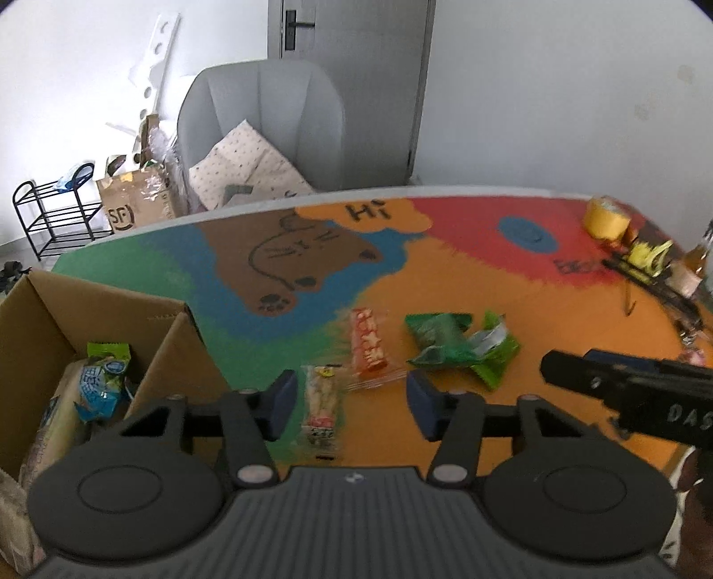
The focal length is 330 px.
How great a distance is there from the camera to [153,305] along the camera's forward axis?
0.453 feet

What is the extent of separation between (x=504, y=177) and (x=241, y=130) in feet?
3.297

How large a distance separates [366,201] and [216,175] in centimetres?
55.7

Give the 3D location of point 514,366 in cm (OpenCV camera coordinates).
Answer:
(13.4, 5.7, 24.8)

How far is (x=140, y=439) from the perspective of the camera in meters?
0.063

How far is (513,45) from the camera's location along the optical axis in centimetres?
88.6

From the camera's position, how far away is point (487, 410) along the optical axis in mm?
92

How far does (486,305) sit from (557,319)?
8.2 centimetres

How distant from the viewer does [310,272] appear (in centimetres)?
31.7

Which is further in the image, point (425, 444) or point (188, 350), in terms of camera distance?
point (425, 444)

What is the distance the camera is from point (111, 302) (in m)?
0.144

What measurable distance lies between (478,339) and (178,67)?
1820mm

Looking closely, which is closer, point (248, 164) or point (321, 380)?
point (321, 380)

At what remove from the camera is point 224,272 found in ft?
1.021

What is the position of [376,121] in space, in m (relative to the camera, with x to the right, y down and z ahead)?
(0.136, -1.026, 1.727)

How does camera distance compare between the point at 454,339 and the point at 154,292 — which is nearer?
the point at 454,339

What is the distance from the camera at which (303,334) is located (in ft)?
0.857
